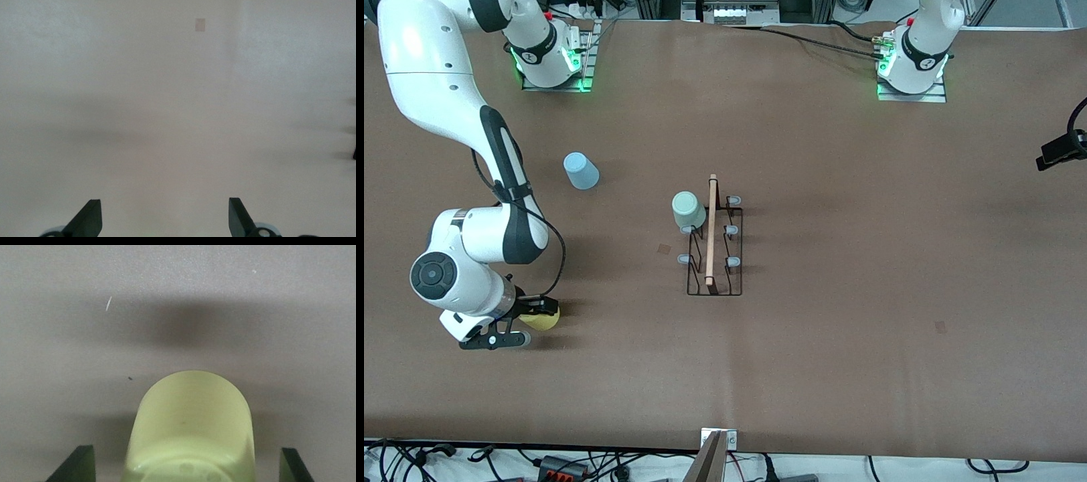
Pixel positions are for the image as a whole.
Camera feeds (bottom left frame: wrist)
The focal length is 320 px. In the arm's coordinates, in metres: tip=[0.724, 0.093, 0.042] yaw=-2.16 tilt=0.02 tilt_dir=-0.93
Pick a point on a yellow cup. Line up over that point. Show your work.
Yellow cup: at (187, 469)
Going straight down, the gripper lands at: (190, 455)
Gap right in the picture ~ 0.001 m
Gap up in the picture ~ 0.014 m, after correcting for the viewing angle (in raw pixels, the point is below the landing spot)
Picture right, in the arm's axes = (cos(yaw), sin(yaw)) = (cos(-2.16), sin(-2.16)) = (-0.556, -0.831)
Picture up, in the arm's axes = (-sin(yaw), cos(yaw)) = (0.831, -0.556)
Move = gap right * picture right + gap up * picture up = 0.001 * (-0.556, -0.831) + 0.014 * (0.831, -0.556) = (0.011, -0.009) m
Target = tip + move = (0.724, 0.093) + (0.011, -0.009) = (0.735, 0.084) m
Length of the move = sqrt(0.011**2 + (-0.009)**2) = 0.014 m
Lined up to begin with (within 0.02 m)? 0.014 < 0.02, so yes
